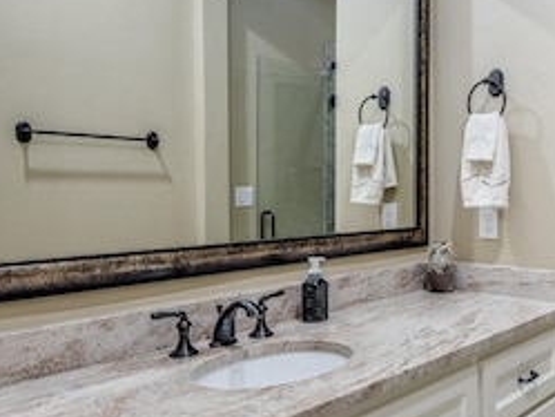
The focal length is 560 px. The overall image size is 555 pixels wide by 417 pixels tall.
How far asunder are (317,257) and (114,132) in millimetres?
617

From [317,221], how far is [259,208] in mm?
215

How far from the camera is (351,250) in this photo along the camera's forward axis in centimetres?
176

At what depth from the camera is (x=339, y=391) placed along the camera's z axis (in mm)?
1000

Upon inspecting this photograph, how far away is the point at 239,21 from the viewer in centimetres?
153

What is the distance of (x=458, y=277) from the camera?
1.87 metres

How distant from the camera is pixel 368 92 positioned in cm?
182

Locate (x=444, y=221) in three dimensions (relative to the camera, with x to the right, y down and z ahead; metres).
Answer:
(0.61, 0.05, 1.96)

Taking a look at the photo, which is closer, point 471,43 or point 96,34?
point 96,34

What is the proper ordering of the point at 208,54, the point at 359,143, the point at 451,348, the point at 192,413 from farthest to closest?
the point at 359,143, the point at 208,54, the point at 451,348, the point at 192,413

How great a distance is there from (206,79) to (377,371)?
0.82 m

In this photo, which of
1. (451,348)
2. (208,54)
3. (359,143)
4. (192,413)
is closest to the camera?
(192,413)

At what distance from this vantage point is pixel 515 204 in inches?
67.9

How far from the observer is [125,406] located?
3.39 feet

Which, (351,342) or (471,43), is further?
(471,43)

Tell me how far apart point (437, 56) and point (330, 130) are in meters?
0.54

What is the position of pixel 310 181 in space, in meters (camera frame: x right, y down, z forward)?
(0.12, -0.08, 1.70)

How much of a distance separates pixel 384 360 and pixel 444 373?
0.49ft

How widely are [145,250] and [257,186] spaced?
35cm

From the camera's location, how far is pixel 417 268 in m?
1.90

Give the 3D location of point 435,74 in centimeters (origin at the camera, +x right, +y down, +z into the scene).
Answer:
(58, -49, 196)

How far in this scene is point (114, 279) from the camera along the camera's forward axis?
131 centimetres

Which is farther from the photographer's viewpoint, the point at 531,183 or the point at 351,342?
the point at 531,183
